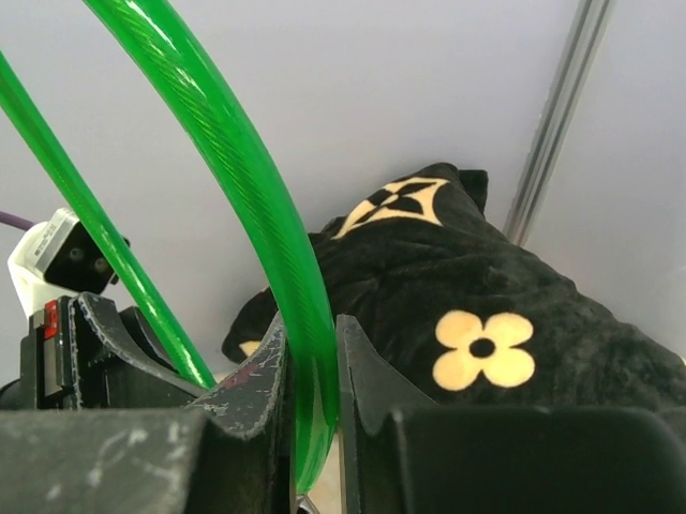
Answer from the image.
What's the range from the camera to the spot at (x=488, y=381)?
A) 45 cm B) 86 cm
A) 45 cm
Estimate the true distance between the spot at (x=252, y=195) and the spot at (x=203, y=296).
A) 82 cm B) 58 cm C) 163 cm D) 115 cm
B) 58 cm
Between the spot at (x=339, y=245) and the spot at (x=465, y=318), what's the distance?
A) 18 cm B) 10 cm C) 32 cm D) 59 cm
A) 18 cm
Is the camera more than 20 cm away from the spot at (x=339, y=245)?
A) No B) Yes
B) Yes
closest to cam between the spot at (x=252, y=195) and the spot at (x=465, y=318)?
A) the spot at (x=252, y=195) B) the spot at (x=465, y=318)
A) the spot at (x=252, y=195)
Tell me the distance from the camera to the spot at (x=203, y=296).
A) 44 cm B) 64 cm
B) 64 cm
